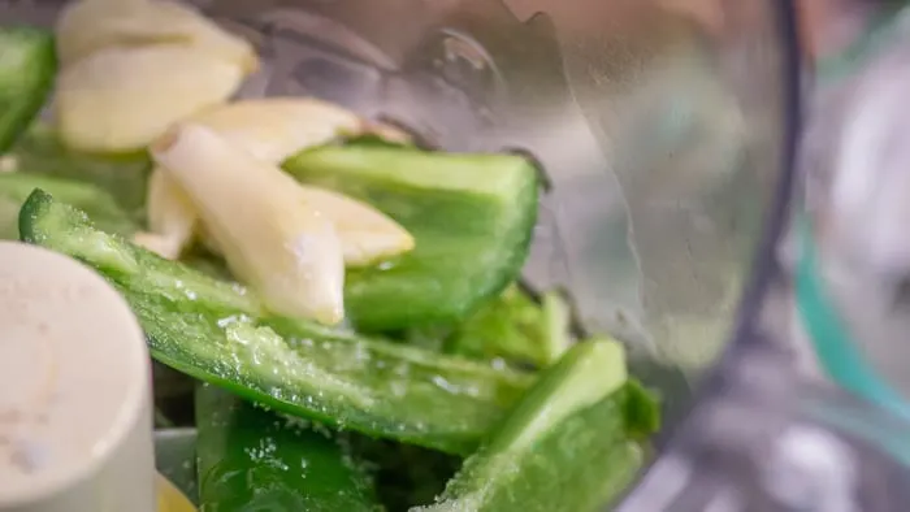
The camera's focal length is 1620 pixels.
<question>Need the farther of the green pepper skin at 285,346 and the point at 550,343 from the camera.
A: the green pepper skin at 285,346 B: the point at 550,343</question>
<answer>B</answer>
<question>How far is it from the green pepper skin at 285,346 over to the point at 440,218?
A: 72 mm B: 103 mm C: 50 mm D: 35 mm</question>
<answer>D</answer>
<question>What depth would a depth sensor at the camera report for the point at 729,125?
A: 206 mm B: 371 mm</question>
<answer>A</answer>
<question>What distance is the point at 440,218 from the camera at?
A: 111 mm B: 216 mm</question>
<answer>B</answer>
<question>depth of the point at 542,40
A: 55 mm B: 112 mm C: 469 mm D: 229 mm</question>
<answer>D</answer>
